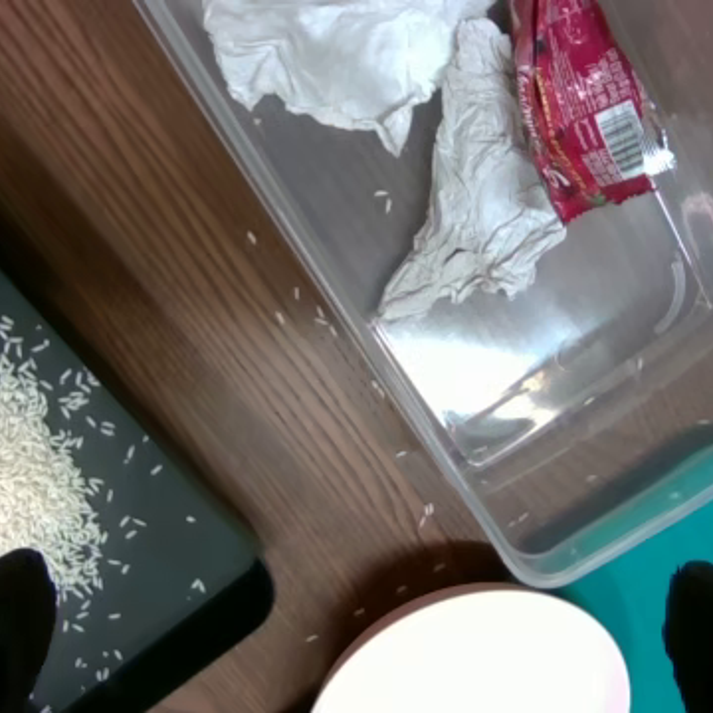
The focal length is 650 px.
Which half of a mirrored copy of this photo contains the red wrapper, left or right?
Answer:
left
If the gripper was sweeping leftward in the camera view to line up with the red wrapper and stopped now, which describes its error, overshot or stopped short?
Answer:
overshot
